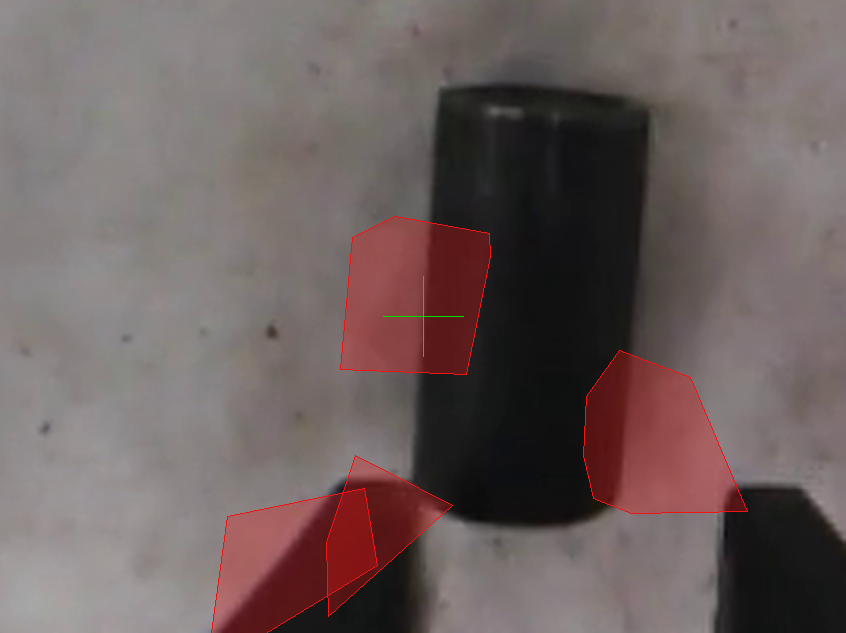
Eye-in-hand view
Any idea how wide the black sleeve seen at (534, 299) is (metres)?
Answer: 0.018 m.
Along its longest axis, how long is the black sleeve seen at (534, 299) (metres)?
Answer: 0.036 m.
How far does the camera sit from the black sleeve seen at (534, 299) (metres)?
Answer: 0.122 m.
